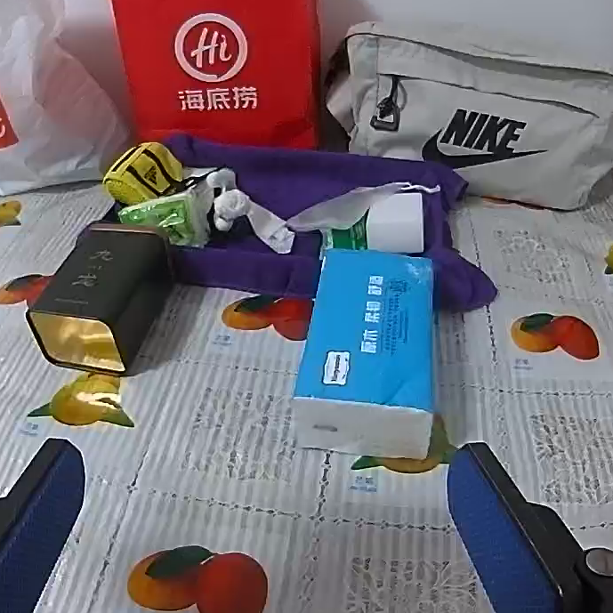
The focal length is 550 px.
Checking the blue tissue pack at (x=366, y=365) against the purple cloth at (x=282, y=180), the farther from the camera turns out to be the purple cloth.
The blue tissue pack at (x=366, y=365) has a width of 8.5 centimetres.
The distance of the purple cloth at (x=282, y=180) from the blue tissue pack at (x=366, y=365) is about 34.5 centimetres.
